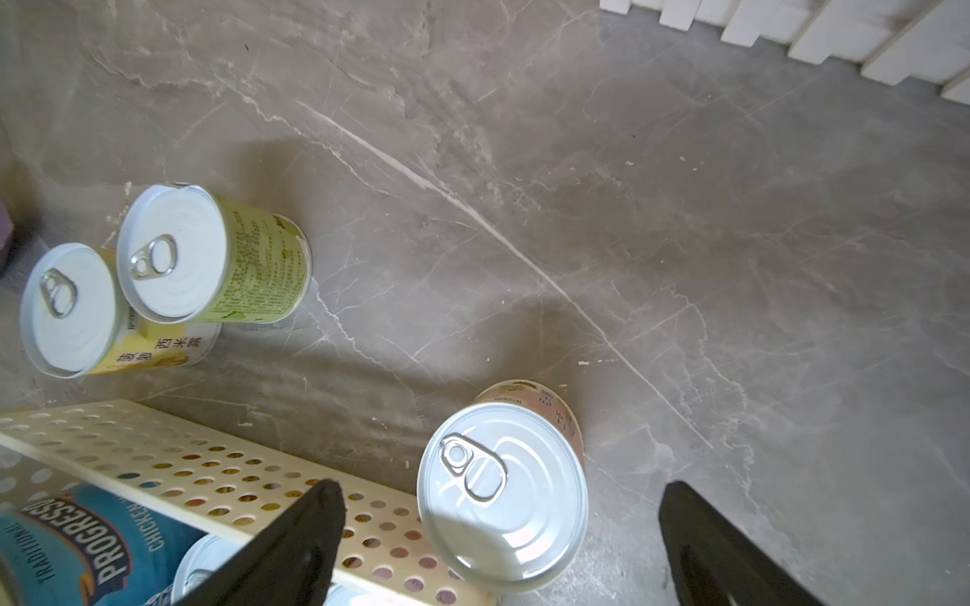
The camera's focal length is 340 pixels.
[request] What's the left-right separation from the fingertips to the white fence at (887, 28)?
A: left 186 millimeters
B: right 186 millimeters
[reply] B
[request] in the cam frame, jaws up or down toward the white fence at (887, 28)
A: down
B: up
[reply] B
[request] remaining TCP advance to the white fence at (887, 28)?
A: 140 millimeters
B: 250 millimeters
[reply] A
